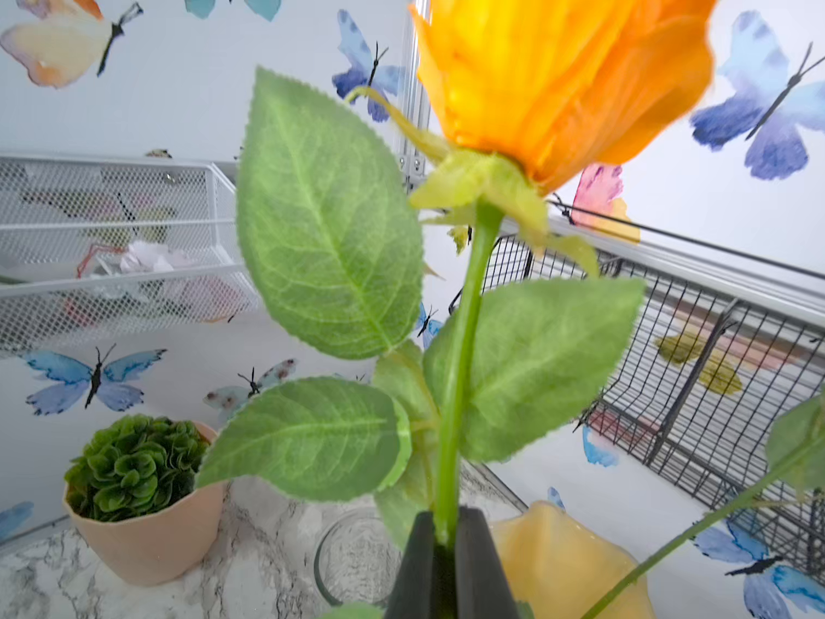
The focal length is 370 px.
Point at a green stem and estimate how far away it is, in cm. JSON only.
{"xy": [471, 316], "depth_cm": 8.1}
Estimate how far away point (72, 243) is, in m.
0.385
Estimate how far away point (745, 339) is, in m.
0.357
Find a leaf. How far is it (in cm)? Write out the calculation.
Position in the image: (329, 229)
Edges: (237, 210), (416, 218)
Size in the image = sqrt((416 - 237)**2 + (218 - 210)**2) = 179 px
True size ~ 3.6 cm
Distance = focal length * true size / size in the image = 370 * 3.6 / 179 = 7.4 cm
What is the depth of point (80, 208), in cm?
37.4
